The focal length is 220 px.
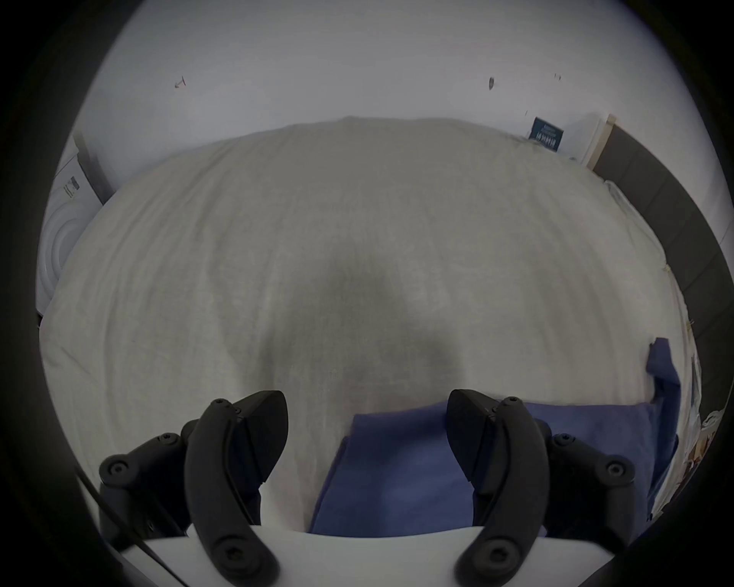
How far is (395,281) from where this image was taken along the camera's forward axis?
169mm

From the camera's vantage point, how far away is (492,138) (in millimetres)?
417

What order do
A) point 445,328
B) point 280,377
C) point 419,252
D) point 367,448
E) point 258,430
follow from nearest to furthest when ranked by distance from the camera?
point 258,430 < point 367,448 < point 280,377 < point 445,328 < point 419,252

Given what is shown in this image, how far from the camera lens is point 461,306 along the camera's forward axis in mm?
158

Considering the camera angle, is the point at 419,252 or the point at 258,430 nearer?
the point at 258,430

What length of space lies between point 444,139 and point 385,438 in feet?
1.650

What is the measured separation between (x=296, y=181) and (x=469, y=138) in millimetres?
419

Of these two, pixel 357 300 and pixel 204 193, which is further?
pixel 204 193

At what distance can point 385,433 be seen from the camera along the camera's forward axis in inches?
4.43

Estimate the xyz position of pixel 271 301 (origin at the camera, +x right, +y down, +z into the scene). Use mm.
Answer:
(-75, 6, 157)

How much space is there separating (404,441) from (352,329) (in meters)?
0.081

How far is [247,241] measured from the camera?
192 mm

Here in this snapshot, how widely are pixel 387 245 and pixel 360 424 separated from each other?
5.70 inches

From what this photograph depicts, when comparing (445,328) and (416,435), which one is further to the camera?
(445,328)

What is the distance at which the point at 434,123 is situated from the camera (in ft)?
1.441

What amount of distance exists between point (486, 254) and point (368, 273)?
117mm

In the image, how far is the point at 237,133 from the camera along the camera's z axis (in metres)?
0.493

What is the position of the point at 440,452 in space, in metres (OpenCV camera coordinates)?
(0.045, 0.098, 0.106)

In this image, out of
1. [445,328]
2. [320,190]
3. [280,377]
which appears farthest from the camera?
[320,190]

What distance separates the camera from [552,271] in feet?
0.592

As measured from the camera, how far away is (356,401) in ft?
0.402

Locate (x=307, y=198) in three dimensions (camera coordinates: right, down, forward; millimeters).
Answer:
(-70, -110, 229)

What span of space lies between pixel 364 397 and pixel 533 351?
137 millimetres
